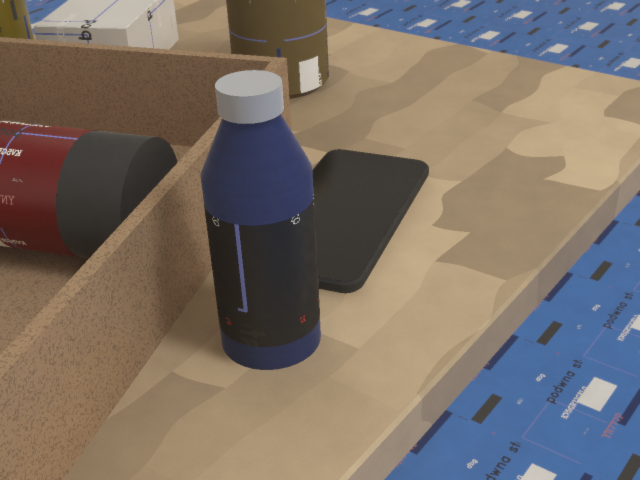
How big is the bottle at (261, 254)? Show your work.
Physical span ~ 15.0 cm
Edges: (250, 70), (268, 369)
Apparent span = sqrt((268 - 250)**2 + (369 - 70)**2) = 300 px
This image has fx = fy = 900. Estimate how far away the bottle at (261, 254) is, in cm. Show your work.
Distance = focal length * physical span / apparent span = 900 * 15.0 / 300 = 45.0 cm
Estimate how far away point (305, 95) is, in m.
0.751
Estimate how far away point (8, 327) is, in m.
0.492
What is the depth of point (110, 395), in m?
0.433
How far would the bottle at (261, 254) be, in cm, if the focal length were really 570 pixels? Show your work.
Distance = focal length * physical span / apparent span = 570 * 15.0 / 300 = 28.5 cm
